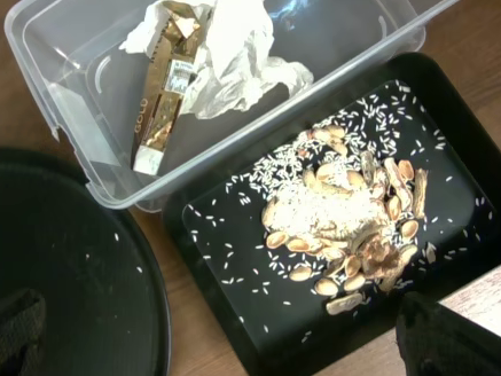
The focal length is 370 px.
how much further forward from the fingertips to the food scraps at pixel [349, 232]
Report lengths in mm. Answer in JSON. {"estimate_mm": 212}
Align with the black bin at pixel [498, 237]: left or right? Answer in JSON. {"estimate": "right"}
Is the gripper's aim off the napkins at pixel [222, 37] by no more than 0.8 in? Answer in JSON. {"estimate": false}
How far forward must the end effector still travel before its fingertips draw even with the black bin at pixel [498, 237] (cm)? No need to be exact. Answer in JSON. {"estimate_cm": 20}
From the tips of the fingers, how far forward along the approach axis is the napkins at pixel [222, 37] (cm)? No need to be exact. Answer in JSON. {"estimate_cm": 29}
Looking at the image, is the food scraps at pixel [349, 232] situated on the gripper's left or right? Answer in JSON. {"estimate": "right"}
